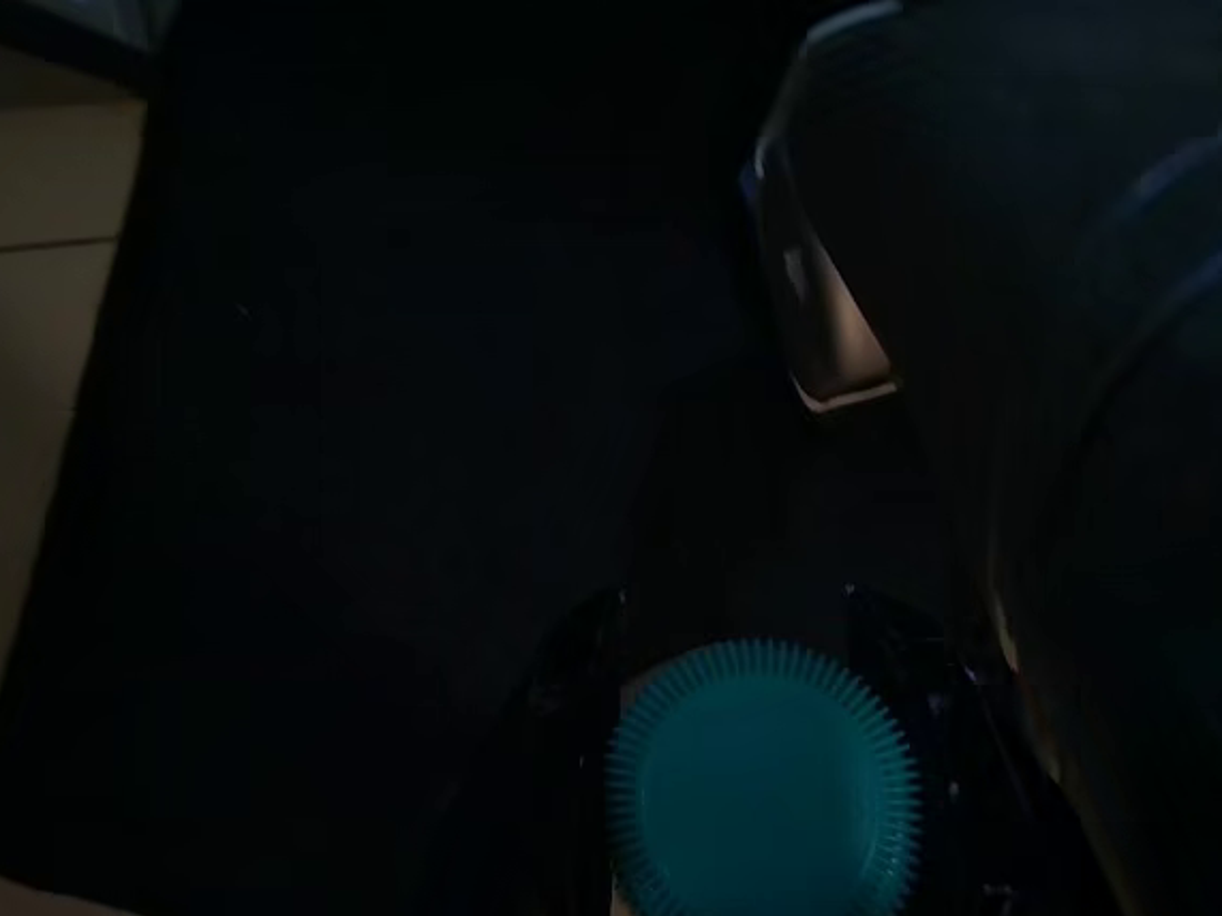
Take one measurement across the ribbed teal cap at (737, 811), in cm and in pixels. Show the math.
Physical span ≈ 2.8 cm
Endpoints: (608, 811), (917, 811)
Span in pixels = 917 − 608 = 309 px
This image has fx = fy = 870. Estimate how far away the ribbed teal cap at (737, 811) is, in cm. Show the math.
Distance = focal length × physical span / span in pixels = 870 × 2.8 / 309 = 7.9 cm
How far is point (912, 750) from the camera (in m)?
0.082
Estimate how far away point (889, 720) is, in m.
0.083
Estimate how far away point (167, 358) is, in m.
0.551
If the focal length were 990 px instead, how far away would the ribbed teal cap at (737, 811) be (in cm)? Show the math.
Distance = focal length × physical span / span in pixels = 990 × 2.8 / 309 = 9.0 cm
